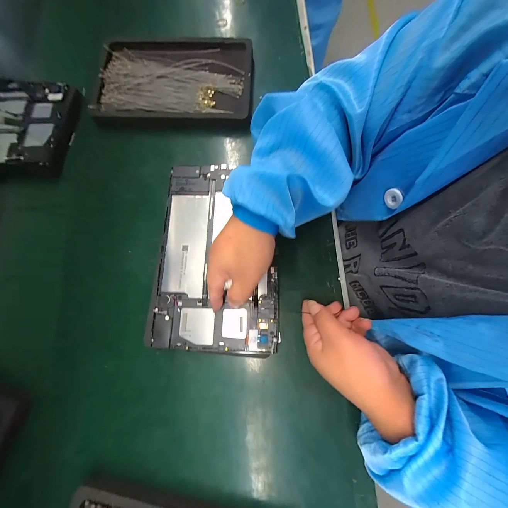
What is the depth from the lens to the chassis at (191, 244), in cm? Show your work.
Edge pixels: (212, 164), (212, 353)
Actual size parallel to the image plane ≈ 24.1 cm
Size in the image = 353 - 164 = 189 px
Focal length ≈ 220 px
Distance = focal length × actual size / size in the image = 220 × 24.1 / 189 = 28.1 cm
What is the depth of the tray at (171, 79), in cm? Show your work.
Edge pixels: (99, 79), (252, 79)
Actual size parallel to the image plane ≈ 25.4 cm
Size in the image = 252 - 99 = 153 px
Distance = focal length × actual size / size in the image = 220 × 25.4 / 153 = 36.5 cm
